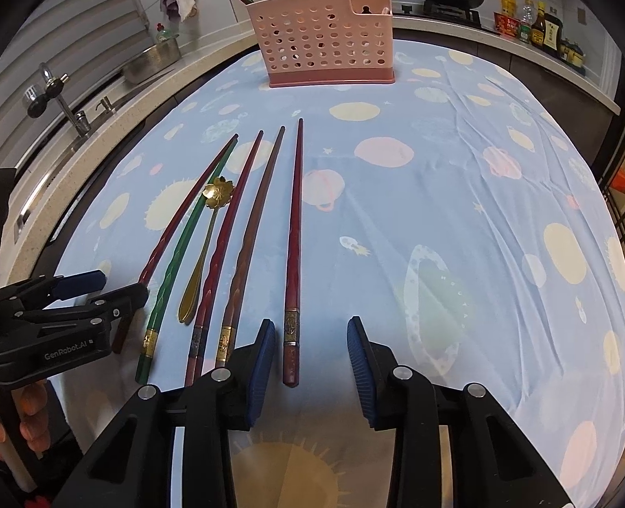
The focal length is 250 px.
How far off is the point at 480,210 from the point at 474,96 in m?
0.23

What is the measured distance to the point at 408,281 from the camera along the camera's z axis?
0.13 m

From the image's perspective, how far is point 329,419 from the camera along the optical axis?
99 mm

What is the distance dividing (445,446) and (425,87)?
0.36 metres

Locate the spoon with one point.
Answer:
[217, 193]

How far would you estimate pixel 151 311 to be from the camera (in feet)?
0.48

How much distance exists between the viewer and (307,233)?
0.515ft

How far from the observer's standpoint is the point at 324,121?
227mm

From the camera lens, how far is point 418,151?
7.21 inches

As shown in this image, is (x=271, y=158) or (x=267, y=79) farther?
(x=267, y=79)

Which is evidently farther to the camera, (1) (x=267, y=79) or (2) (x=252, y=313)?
(1) (x=267, y=79)

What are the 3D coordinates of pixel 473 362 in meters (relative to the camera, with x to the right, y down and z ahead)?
(0.081, 0.053, 0.099)

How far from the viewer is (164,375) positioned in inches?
4.77

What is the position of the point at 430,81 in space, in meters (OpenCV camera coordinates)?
(0.165, -0.246, 0.266)

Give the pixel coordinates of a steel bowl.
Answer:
(151,59)

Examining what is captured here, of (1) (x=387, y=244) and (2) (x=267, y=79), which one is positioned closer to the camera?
(1) (x=387, y=244)

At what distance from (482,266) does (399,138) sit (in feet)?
0.43

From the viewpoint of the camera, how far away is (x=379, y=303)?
0.13 metres

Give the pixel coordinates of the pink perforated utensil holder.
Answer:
(322, 44)

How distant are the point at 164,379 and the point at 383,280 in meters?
0.14
